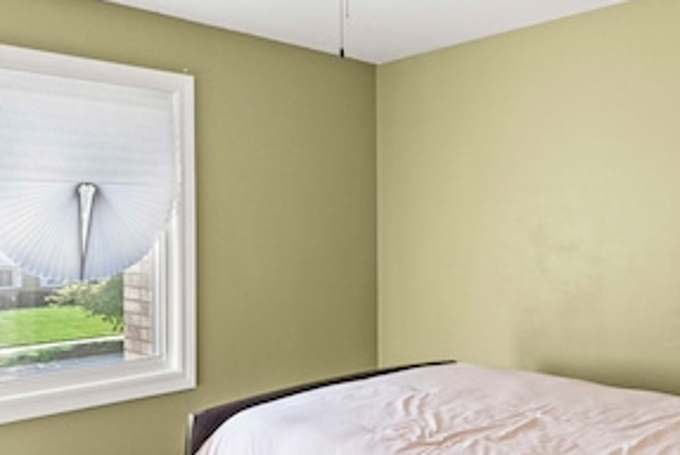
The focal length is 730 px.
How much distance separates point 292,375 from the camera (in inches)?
166

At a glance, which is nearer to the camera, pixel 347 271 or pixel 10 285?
pixel 10 285

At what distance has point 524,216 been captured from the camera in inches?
155

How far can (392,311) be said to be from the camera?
4.63 meters

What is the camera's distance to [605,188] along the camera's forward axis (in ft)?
11.8

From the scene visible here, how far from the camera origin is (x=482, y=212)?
4125 millimetres

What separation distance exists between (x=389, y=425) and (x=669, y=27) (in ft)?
7.46

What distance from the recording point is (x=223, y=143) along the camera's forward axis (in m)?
3.93

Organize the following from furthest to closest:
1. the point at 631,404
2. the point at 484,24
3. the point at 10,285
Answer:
1. the point at 484,24
2. the point at 10,285
3. the point at 631,404

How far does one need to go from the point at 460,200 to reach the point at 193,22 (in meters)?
1.78

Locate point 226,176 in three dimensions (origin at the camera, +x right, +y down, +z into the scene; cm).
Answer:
(-61, -28, 394)

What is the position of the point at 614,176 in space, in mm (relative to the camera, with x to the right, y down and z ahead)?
(1348, -249, 3549)

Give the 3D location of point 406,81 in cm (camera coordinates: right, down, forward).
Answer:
(42, -91, 454)

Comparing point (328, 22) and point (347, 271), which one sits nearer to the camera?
point (328, 22)

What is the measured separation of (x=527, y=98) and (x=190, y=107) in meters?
1.78

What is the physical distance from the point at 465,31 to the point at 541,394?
207 centimetres

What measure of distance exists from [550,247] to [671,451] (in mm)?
1819

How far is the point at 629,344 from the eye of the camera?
3.50 meters

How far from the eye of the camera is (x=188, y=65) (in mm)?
3785

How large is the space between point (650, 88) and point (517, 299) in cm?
128

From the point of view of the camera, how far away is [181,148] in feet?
12.3

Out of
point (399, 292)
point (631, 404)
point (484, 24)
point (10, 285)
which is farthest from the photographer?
point (399, 292)

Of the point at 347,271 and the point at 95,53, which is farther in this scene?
the point at 347,271
